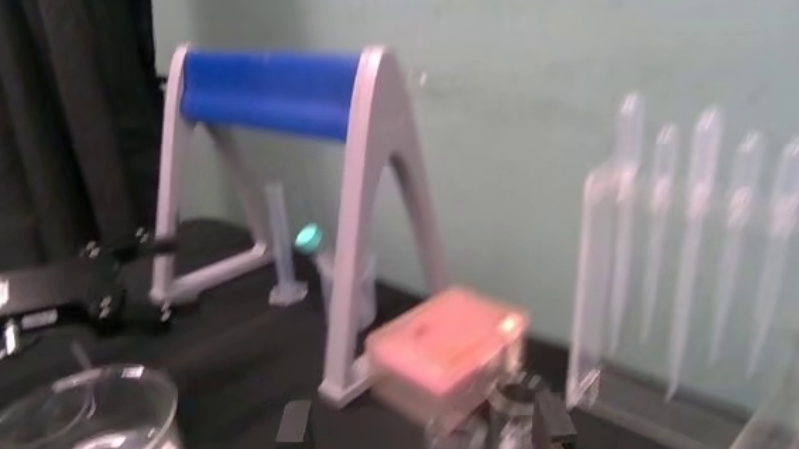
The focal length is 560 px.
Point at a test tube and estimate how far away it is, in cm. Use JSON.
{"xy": [290, 290], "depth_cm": 63.2}
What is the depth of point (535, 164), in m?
0.773
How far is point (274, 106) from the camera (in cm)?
49.4
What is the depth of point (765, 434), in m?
0.298
